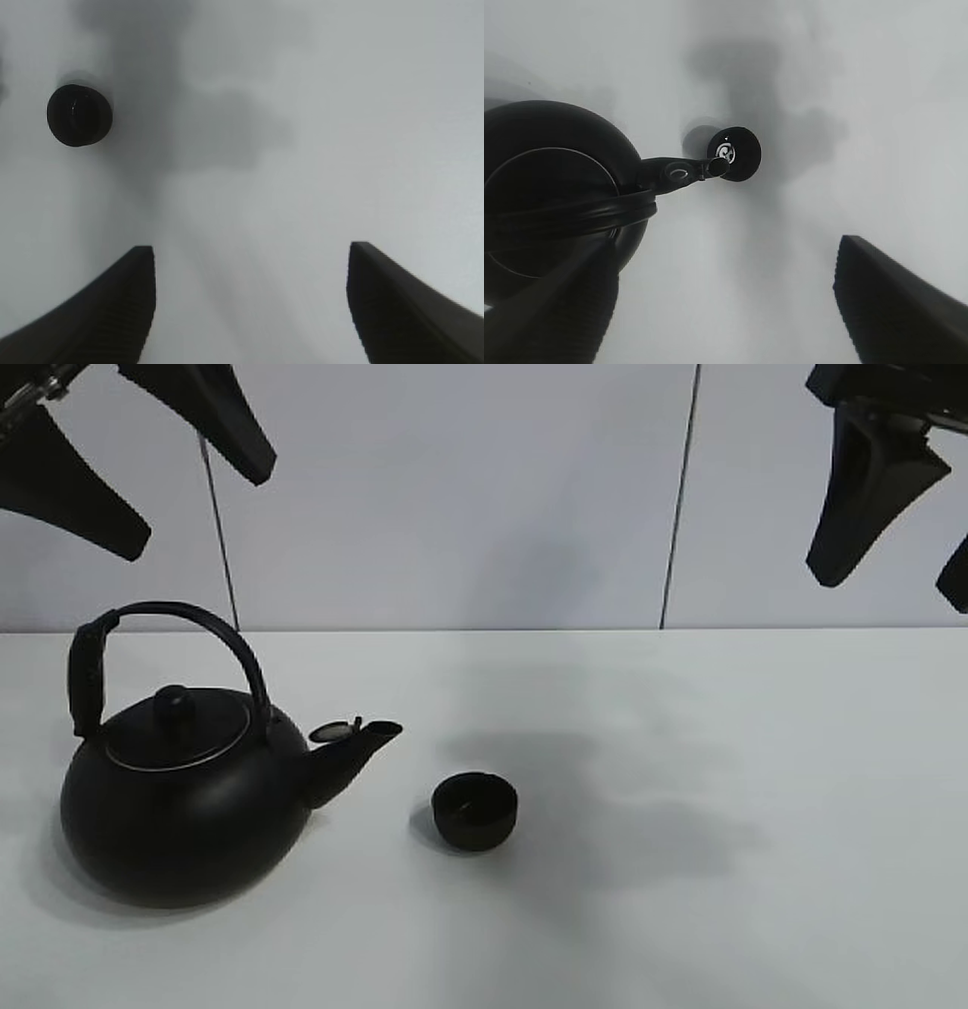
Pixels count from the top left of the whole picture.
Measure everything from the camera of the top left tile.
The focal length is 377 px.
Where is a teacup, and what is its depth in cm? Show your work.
Position in the image: (79, 114)
Endpoints: (79, 85), (79, 146)
Apparent span = 146 - 85 = 61 px
Real span ≈ 5.0 cm
Depth = focal length · real span / apparent span = 377 · 5.0 / 61 = 30.9 cm
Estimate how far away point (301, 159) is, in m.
0.310
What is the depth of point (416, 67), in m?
0.287
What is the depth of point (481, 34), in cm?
27.7
